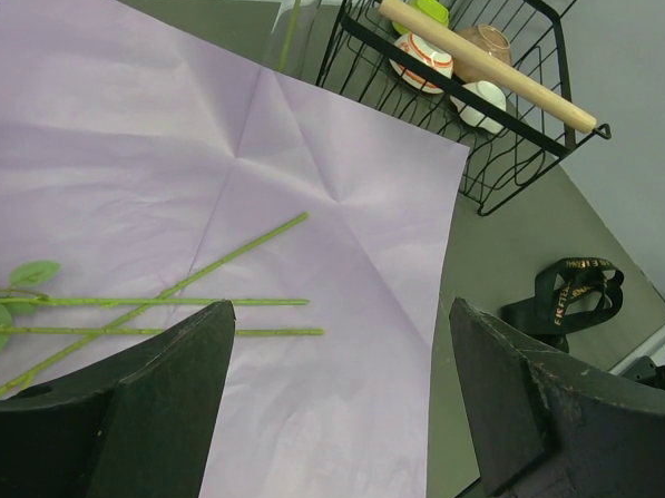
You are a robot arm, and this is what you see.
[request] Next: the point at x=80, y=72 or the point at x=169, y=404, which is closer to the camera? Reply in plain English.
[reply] Checking the point at x=80, y=72 against the point at x=169, y=404, the one with less depth is the point at x=169, y=404.
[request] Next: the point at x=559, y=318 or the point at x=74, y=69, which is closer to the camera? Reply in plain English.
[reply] Checking the point at x=559, y=318 against the point at x=74, y=69, the one with less depth is the point at x=74, y=69.
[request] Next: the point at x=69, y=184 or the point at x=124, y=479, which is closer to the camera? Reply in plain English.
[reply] Checking the point at x=69, y=184 against the point at x=124, y=479, the one with less depth is the point at x=124, y=479.
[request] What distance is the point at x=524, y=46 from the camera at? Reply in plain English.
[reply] The camera's distance to the point at x=524, y=46 comes out to 0.805 m.
